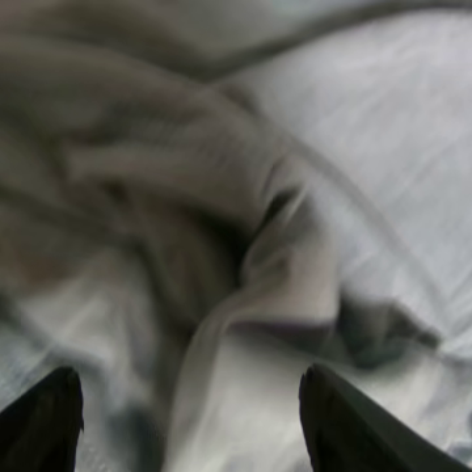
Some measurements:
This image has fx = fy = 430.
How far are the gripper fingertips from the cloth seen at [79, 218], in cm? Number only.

5.9

